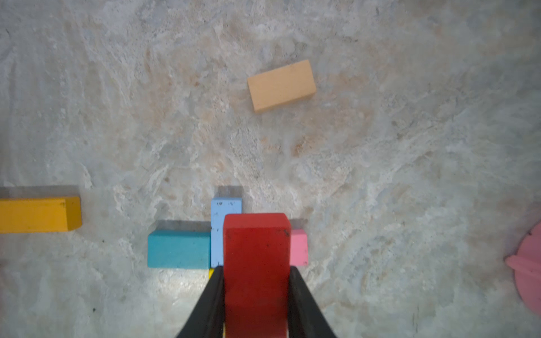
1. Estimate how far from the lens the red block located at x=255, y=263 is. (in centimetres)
around 8.1 centimetres
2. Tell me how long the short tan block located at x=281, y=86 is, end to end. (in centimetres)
around 6.0 centimetres
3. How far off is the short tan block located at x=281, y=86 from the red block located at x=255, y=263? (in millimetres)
around 146 millimetres
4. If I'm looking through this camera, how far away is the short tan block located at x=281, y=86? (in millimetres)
around 175 millimetres
